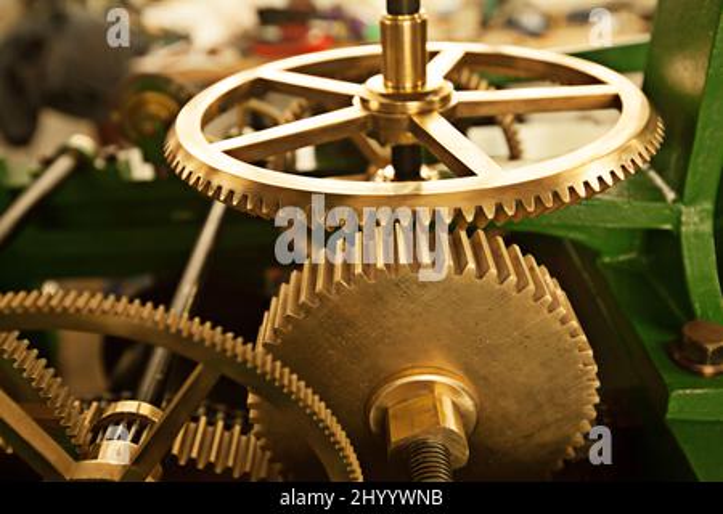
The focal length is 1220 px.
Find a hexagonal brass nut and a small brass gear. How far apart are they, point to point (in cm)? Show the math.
Hexagonal brass nut: pixel (428, 424), depth ≈ 54.2 cm
Small brass gear: pixel (452, 338), depth ≈ 55.1 cm
Offset across the image ≈ 4.0 cm
Depth offset = 55.1 − 54.2 = 0.9 cm
Distance = √(offset across the image² + depth offset²) = √(4.0² + 0.9²) = 4.1 cm
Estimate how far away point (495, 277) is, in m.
0.53
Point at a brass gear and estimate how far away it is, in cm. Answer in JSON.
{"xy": [416, 126], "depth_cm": 57.6}
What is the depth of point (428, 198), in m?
0.52
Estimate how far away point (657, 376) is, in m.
0.63
